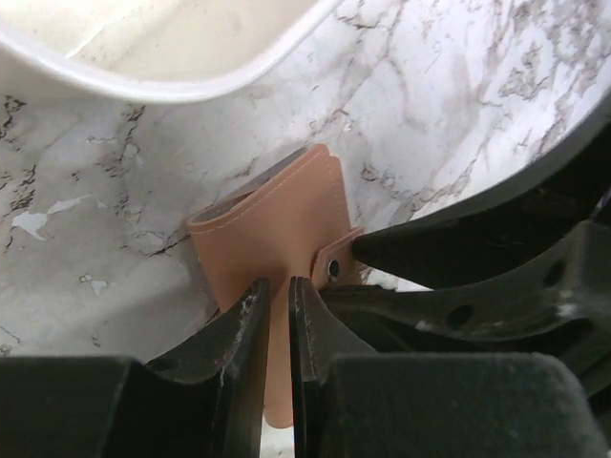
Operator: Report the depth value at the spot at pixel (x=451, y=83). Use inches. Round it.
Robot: Depth: 10 in.
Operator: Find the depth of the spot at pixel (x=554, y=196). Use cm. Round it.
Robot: I'd say 13 cm.
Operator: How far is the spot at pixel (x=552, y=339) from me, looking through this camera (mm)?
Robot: That's 88 mm.
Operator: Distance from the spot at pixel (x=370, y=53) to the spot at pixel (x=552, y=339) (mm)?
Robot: Best guess: 152 mm.
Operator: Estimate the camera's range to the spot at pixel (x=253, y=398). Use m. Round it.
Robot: It's about 0.10 m away.
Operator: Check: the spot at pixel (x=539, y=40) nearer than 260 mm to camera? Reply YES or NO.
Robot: NO
